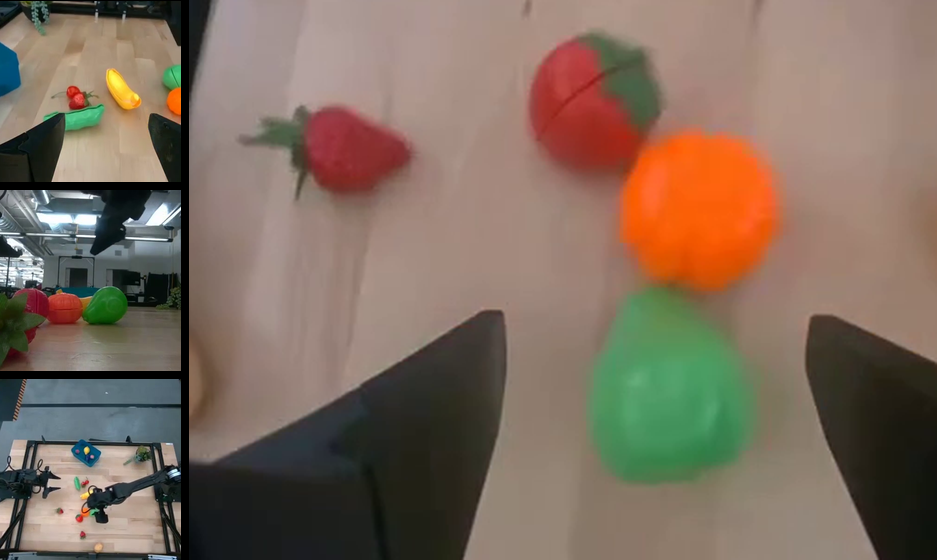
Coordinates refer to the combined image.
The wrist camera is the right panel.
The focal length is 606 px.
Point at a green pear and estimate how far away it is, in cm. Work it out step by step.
Pixel: (666, 388)
Edge pixels: (592, 384), (748, 384)
Size in the image = 748 - 592 = 156 px
Physical size: about 4.6 cm
Depth = focal length * physical size / size in the image = 606 * 4.6 / 156 = 17.9 cm
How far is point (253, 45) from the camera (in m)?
0.257
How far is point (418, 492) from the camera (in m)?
0.062
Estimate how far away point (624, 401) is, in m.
0.169
